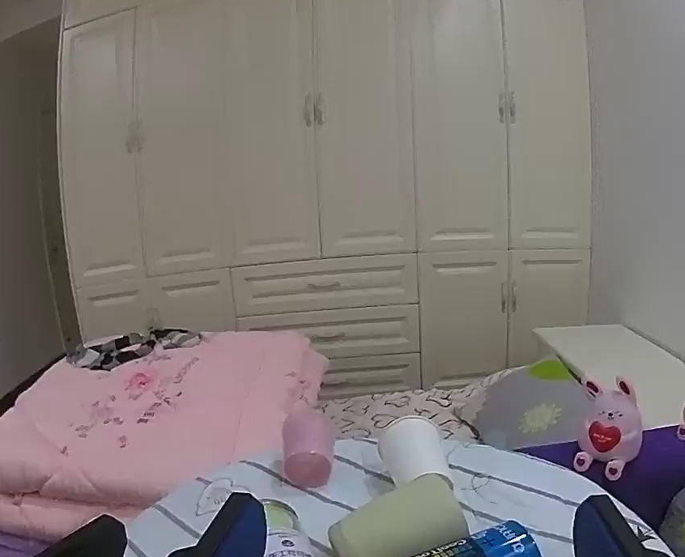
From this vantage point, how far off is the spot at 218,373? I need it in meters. 1.3 metres
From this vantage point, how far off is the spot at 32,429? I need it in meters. 1.0 metres
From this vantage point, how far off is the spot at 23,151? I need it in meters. 3.1 metres
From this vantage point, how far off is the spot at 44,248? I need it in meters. 3.4 metres
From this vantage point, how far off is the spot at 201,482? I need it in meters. 0.5 metres
